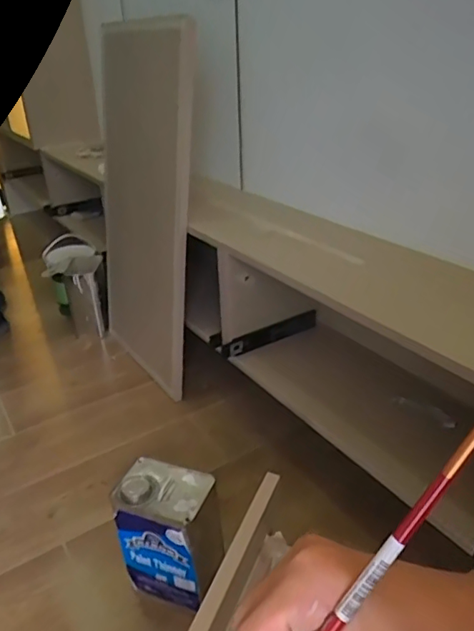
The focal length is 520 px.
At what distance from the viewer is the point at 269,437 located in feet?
4.250

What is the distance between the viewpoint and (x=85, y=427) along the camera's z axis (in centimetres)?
133.6

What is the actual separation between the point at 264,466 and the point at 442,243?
634 mm

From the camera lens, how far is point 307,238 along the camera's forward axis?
1141mm

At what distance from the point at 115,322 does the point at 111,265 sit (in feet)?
0.593

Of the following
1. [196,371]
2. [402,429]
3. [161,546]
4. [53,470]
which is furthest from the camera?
[196,371]

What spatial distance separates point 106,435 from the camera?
1327mm

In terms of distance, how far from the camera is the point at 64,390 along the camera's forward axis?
1.582m

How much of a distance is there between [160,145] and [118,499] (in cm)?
81.1

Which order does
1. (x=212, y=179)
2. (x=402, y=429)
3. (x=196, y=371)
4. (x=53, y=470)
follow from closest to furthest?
(x=402, y=429)
(x=53, y=470)
(x=196, y=371)
(x=212, y=179)

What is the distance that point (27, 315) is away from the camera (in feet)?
7.370

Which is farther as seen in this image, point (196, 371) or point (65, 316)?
point (65, 316)

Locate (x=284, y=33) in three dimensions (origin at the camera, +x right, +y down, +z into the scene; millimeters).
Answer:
(94, -566, 1067)

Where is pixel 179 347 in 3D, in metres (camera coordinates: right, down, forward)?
(-0.151, 0.083, 1.362)

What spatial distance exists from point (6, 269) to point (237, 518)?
1.938 metres

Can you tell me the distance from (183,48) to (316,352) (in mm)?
735

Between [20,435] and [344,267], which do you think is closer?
[344,267]

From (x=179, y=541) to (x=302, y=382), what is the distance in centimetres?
48.9

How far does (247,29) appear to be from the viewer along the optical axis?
1204mm

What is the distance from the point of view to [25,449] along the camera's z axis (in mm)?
1246

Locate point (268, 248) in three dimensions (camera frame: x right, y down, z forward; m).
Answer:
(0.069, -0.146, 1.151)

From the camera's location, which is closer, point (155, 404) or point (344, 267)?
point (344, 267)

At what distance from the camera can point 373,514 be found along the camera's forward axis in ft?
3.640
